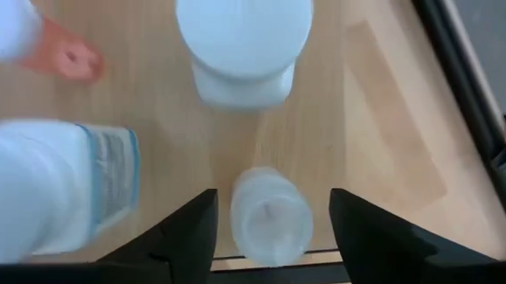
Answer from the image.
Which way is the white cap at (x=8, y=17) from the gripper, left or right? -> Left
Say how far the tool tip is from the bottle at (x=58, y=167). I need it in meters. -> 0.082 m
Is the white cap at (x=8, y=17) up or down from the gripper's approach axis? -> Up
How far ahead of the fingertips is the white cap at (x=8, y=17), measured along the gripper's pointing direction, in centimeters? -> 1.7 cm
